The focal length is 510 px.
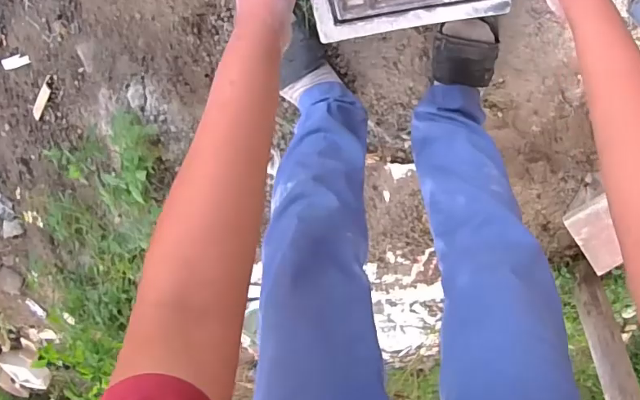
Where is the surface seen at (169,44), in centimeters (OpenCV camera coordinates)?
(-27.1, -26.6, 83.1)

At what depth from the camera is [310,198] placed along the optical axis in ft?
2.06

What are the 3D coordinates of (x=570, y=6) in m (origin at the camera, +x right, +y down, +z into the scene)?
(0.230, -0.179, 0.402)

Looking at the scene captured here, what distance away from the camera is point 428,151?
2.643 ft

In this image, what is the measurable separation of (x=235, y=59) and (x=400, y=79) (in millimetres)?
538

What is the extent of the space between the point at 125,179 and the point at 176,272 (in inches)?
25.87

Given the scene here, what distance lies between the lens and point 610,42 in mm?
364

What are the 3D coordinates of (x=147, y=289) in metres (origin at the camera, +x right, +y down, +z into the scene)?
(-0.119, 0.062, 0.329)

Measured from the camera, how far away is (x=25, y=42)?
3.403ft

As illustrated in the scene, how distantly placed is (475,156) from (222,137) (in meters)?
0.47

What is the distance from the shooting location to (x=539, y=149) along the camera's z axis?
98.3 centimetres

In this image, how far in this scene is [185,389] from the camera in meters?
0.27

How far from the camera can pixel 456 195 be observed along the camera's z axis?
26.86 inches

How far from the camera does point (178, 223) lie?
0.34 m

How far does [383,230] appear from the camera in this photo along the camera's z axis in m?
1.15
